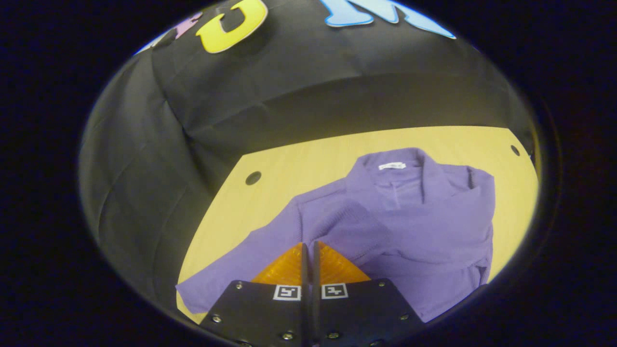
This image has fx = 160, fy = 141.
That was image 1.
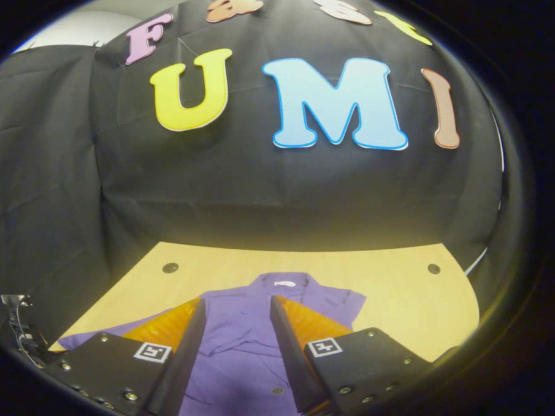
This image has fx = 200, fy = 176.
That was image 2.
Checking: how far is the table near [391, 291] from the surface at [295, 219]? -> About 37.8 centimeters.
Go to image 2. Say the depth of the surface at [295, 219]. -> About 59.8 centimeters.
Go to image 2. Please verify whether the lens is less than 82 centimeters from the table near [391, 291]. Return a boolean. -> True
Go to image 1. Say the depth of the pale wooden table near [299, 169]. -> About 34.0 centimeters.
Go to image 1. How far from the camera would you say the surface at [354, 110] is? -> About 42.0 centimeters.
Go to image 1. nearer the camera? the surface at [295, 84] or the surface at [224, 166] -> The surface at [295, 84].
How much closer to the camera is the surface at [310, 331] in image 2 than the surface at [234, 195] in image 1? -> 25.6 centimeters.
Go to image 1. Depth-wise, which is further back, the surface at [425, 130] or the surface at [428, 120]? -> The surface at [428, 120].
